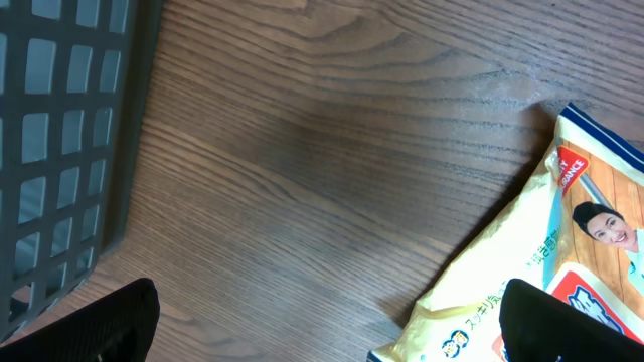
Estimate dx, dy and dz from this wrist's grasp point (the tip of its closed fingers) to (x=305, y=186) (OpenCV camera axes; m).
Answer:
(-0.013, -0.030, 0.150)

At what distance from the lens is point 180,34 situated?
9.43 inches

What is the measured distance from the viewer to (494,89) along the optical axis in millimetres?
203

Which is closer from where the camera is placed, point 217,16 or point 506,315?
point 506,315

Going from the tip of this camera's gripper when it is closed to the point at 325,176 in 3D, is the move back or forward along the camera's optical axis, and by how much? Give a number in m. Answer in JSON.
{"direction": "forward", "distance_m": 0.145}

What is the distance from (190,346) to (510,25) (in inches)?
14.32

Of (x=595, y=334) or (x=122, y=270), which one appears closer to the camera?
(x=595, y=334)

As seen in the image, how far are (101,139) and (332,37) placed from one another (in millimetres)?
167

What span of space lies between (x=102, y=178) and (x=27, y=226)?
2.20 inches

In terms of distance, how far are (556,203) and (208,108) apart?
239 millimetres

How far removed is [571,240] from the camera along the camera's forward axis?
0.173 m

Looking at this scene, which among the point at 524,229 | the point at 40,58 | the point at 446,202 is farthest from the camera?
the point at 446,202

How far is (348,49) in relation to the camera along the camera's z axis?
0.712 feet

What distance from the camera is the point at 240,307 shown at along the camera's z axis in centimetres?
28.4

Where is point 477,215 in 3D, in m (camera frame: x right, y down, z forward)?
(0.105, 0.023, 0.223)

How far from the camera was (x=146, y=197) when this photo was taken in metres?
0.279

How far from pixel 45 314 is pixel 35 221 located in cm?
23.3

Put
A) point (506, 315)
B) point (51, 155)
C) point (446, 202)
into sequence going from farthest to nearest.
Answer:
1. point (446, 202)
2. point (51, 155)
3. point (506, 315)

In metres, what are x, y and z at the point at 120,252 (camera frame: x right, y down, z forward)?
(-0.188, 0.065, 0.300)

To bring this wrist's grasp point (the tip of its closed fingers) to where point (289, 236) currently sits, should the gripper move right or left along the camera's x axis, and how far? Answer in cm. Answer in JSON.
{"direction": "left", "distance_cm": 2.6}

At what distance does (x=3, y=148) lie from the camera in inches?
5.96

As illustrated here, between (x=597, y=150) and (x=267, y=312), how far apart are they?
0.830 feet

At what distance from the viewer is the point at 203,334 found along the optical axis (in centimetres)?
30.0

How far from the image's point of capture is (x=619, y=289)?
15.5cm

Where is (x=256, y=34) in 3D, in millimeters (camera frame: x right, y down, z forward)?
(-47, -103, 228)

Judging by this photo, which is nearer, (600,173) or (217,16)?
(600,173)

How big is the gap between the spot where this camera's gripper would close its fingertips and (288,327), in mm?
205
